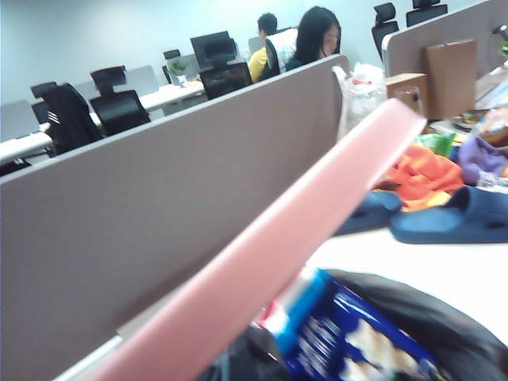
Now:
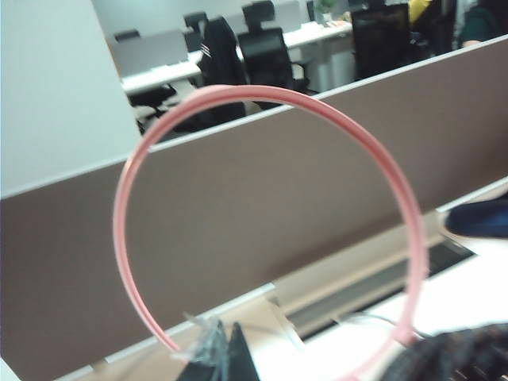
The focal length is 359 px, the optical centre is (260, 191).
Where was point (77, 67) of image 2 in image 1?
out of view
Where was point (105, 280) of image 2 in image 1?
out of view
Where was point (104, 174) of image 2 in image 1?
out of view
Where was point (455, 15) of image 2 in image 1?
[279, 68]
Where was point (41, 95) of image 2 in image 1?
out of view
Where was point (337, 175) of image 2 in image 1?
[165, 207]
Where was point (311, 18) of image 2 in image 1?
[169, 81]
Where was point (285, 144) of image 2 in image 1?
[99, 184]
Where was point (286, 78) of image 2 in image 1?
hidden
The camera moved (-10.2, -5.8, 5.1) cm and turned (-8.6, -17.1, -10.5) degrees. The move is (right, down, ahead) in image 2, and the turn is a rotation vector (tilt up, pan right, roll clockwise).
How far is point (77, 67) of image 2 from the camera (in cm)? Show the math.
In image 1: out of view, so can't triangulate
Estimated depth ≈ 190.8 cm
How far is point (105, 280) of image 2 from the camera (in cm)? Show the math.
In image 1: out of view, so can't triangulate
Estimated depth ≈ 54.5 cm
